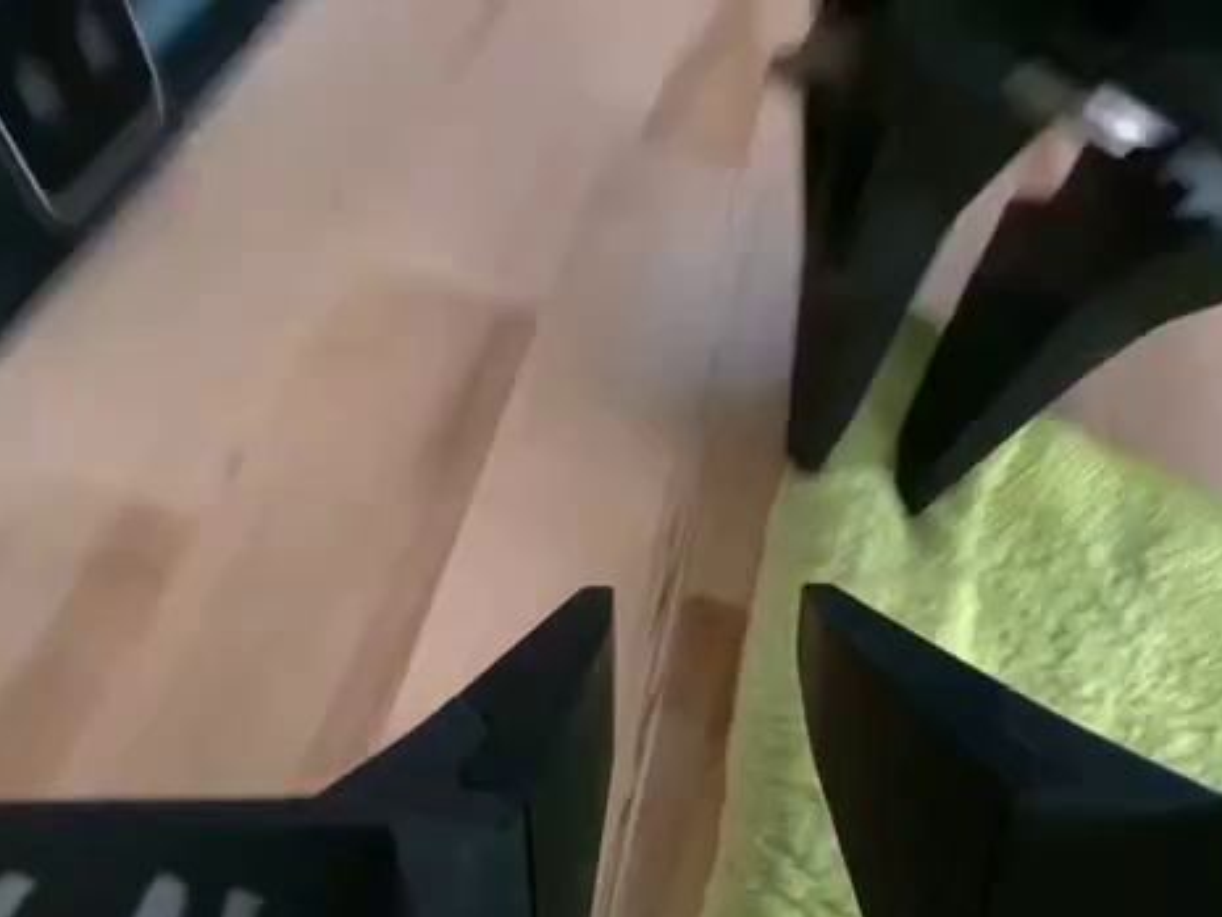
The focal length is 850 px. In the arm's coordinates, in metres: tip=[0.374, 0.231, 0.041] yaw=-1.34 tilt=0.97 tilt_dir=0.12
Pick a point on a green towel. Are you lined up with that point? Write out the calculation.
Green towel: at (1202, 626)
Going straight down, the gripper lands at: (650, 733)
Error right in the image ≈ 0.122 m
Error up in the image ≈ 0.030 m
Image right, in the arm's axes = (cos(yaw), sin(yaw)) = (cos(-1.34), sin(-1.34)) = (0.229, -0.973)
Image up, in the arm's axes = (-sin(yaw), cos(yaw)) = (0.973, 0.229)
Move = error right × image right + error up × image up = 0.122 × (0.229, -0.973) + 0.030 × (0.973, 0.229) = (0.057, -0.112) m
New position = tip + move = (0.374, 0.231) + (0.057, -0.112) = (0.431, 0.119) m
Length of the move = √(0.057² + (-0.112)²) = 0.126 m
Lined up (within 0.02 m)? 0.126 ≥ 0.02, so no
